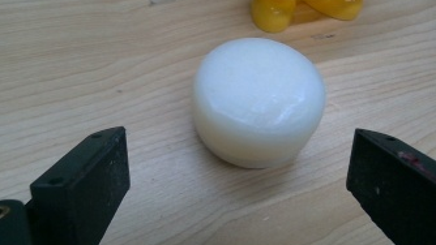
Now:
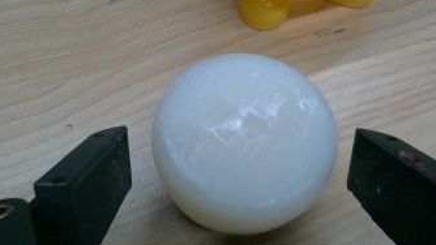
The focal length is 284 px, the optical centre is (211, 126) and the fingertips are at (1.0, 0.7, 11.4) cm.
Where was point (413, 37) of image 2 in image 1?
[388, 43]
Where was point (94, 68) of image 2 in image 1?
[138, 51]
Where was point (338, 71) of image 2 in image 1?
[328, 64]
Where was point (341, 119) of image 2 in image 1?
[330, 98]
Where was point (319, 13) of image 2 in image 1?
[315, 22]
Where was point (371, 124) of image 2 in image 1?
[353, 102]
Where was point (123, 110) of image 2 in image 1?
[161, 82]
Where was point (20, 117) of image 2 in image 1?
[81, 83]
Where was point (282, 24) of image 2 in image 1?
[286, 28]
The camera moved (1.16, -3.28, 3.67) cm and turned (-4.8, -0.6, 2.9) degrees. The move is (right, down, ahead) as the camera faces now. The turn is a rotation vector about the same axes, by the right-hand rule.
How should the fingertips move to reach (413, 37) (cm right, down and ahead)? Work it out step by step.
In image 1: (388, 43)
Lens distortion: small
With the camera's turn undone = (388, 43) rotated by (4.8, 0.6, -2.9) degrees = (392, 6)
Parallax in y = 6 - 37 = -31 px
Pixels from centre = 6 - 126 = -120 px
Depth = (focal length * move down - pixels from centre * move ahead) / parallax = (284 * (-3.28) - (-120) * 3.67) / (-31) = (-931.52 - (-440.4)) / (-31) = -491.12 / (-31) = 15.8 cm
Right of the camera = (x - centre x) * depth / focal length = (413 - 211) * 15.8 / 284 = 11.2 cm
Down from the camera = (y - centre y) * depth / focal length = (37 - 126) * 15.8 / 284 = -5.0 cm
Offset = (right, down, depth) - fingertips = (11.2, -5.0, 15.8) - (1.0, 0.7, 11.4) = (10.2, -5.7, 4.4) cm
Would closing now pinch that exact spot? no
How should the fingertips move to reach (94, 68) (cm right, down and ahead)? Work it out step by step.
In image 1: (138, 51)
Lens distortion: small
With the camera's turn undone = (138, 51) rotated by (4.8, 0.6, -2.9) degrees = (135, 29)
Parallax in x = 135 - 94 = 41 px
Pixels from centre = 135 - 211 = -76 px
Depth = (focal length * move right - pixels from centre * move ahead) / parallax = (284 * 1.16 - (-76) * 3.67) / 41 = (329.44 - (-278.92)) / 41 = 608.36 / 41 = 14.8 cm
Right of the camera = (x - centre x) * depth / focal length = (94 - 211) * 14.8 / 284 = -6.1 cm
Down from the camera = (y - centre y) * depth / focal length = (68 - 126) * 14.8 / 284 = -3.0 cm
Offset = (right, down, depth) - fingertips = (-6.1, -3.0, 14.8) - (1.0, 0.7, 11.4) = (-7.1, -3.7, 3.4) cm
Would closing now pinch that exact spot? no
